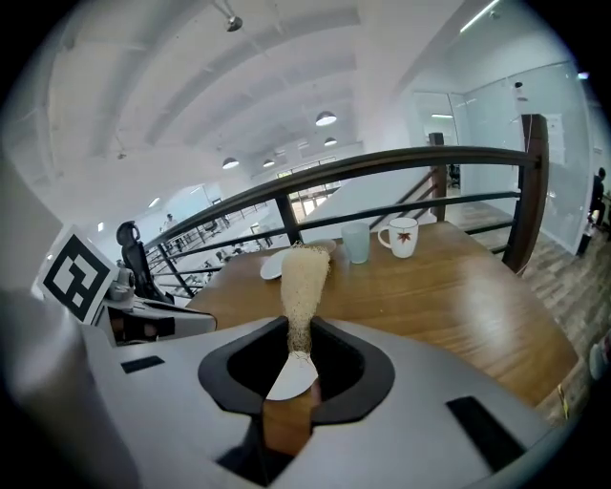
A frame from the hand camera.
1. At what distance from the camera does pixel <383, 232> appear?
About 50.9 cm.
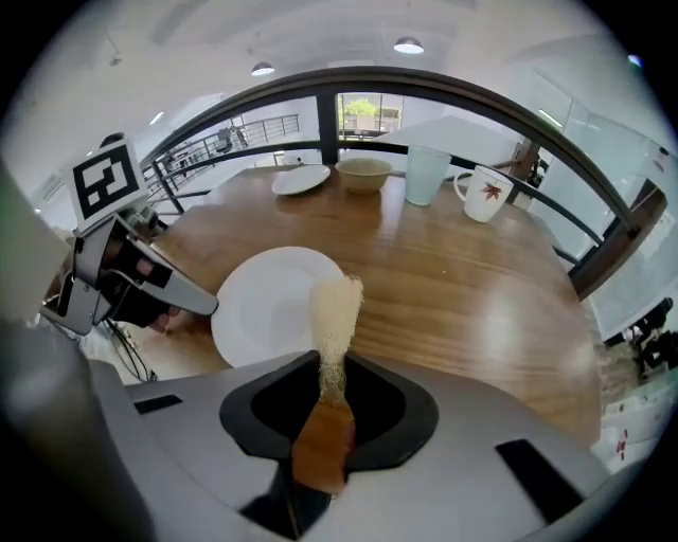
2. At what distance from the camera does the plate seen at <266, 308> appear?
About 16.2 cm.
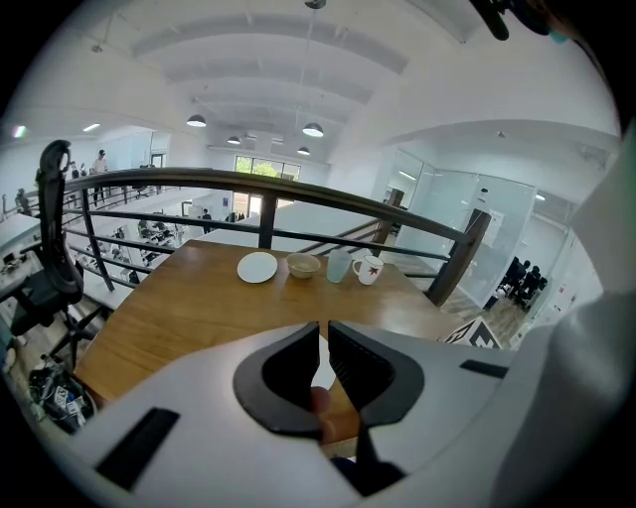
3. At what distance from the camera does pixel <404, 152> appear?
About 279.7 cm.
